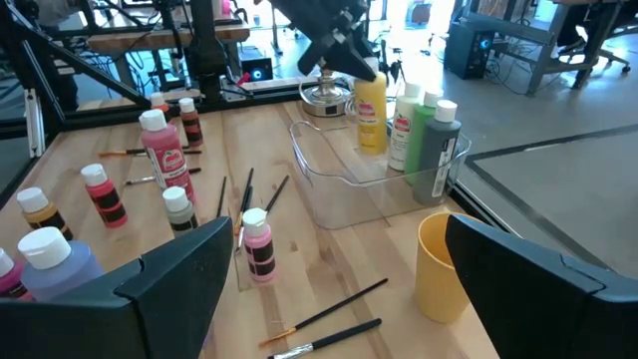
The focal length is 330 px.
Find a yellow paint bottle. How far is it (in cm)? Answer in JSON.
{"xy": [369, 90], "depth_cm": 50.0}
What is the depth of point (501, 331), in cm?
8.2
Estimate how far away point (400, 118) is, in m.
0.537
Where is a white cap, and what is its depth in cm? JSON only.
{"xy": [43, 245], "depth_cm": 24.7}
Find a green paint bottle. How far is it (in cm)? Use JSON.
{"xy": [426, 110], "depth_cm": 48.9}
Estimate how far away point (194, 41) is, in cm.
73.2
